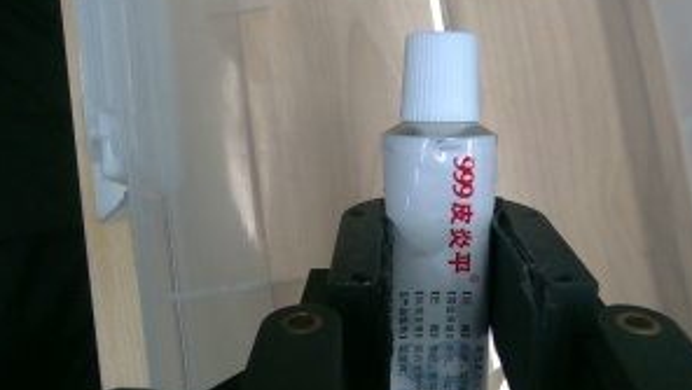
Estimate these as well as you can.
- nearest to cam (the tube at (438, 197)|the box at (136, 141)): The tube
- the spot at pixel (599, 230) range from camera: 20.7 cm
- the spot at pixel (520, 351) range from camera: 7.8 cm
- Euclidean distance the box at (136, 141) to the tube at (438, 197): 7.6 cm
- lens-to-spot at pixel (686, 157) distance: 20.8 cm
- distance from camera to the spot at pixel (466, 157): 8.8 cm
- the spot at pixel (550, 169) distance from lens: 21.2 cm
